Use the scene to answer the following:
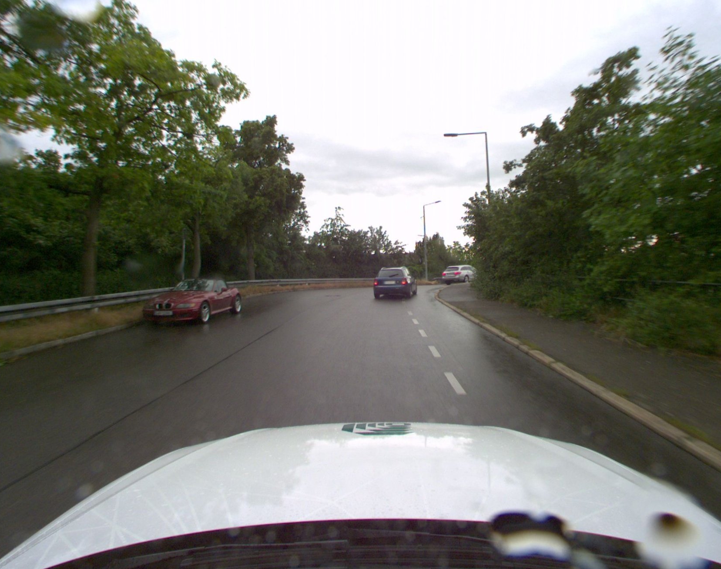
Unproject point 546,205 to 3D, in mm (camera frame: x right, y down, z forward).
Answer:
(5643, -2393, 12608)

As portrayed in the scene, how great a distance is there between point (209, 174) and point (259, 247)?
15788mm

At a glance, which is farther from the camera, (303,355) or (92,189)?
(92,189)

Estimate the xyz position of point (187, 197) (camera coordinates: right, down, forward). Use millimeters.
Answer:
(-6059, -3004, 14734)

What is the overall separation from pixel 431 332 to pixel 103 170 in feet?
29.5

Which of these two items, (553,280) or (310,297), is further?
(310,297)

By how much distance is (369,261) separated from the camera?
42238mm

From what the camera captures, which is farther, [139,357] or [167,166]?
[167,166]

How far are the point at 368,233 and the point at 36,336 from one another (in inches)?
1399

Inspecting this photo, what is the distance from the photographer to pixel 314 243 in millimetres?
35923

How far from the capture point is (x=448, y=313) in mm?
12802

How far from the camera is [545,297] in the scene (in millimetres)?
12373

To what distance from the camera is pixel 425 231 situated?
43.6 meters

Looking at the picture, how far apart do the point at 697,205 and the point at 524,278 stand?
7951 mm

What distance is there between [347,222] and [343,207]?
141 centimetres

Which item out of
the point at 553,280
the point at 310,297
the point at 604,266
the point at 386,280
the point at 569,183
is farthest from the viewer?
the point at 310,297

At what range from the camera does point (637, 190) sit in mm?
8931

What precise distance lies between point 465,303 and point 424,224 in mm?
29457

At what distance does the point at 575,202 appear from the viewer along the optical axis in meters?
11.5

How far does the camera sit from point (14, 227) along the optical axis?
13620 millimetres

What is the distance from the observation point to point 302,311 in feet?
47.2

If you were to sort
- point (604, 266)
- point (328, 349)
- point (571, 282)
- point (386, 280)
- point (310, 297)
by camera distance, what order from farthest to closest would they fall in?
point (310, 297), point (386, 280), point (571, 282), point (604, 266), point (328, 349)

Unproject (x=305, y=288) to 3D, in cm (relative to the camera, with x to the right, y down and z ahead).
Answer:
(-379, 21, 2910)
